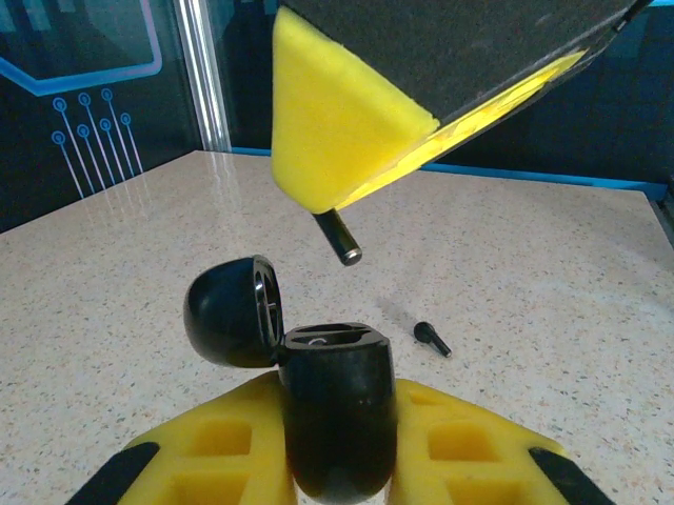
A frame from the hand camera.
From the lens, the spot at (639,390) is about 24.5 cm away.
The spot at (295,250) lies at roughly 41.6 cm from the camera.
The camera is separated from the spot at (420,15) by 6.5 cm.
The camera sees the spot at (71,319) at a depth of 33.6 cm.
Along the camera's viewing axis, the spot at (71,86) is 54.2 cm out.
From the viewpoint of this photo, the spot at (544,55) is 6.2 cm away.
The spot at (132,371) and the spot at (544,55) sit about 30.2 cm from each other.
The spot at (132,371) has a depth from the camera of 28.2 cm.
